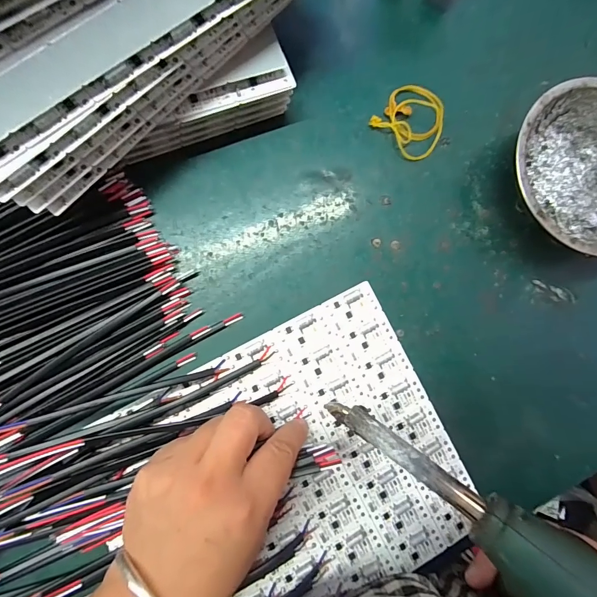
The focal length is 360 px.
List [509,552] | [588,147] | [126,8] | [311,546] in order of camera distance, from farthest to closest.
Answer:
[588,147] → [311,546] → [126,8] → [509,552]

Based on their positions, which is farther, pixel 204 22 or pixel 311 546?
pixel 311 546

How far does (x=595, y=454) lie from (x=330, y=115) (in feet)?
1.11

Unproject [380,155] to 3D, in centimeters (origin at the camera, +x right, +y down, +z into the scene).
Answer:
(6.5, -10.9, 27.6)

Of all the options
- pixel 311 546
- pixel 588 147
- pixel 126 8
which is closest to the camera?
pixel 126 8

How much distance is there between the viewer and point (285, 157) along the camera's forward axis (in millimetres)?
273

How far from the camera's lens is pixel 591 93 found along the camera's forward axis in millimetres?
253

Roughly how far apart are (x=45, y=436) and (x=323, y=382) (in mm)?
186

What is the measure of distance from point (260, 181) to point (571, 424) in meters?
0.31

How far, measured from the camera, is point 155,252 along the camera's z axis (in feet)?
0.84

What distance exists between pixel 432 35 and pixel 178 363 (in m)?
0.33

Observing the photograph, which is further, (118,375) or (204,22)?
(118,375)

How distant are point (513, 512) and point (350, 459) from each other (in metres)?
0.11

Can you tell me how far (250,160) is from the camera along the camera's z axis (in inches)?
10.64

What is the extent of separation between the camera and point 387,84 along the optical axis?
0.28 metres

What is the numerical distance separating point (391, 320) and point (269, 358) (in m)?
0.10

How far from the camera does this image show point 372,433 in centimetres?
20.0

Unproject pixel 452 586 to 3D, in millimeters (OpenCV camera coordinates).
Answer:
(110, 205, 240)

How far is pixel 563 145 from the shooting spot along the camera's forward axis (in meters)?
0.27

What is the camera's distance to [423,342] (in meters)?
0.27

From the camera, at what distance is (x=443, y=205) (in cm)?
27.7

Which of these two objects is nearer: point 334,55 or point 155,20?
point 155,20

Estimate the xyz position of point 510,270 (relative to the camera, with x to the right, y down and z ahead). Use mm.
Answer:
(171, -22, 277)
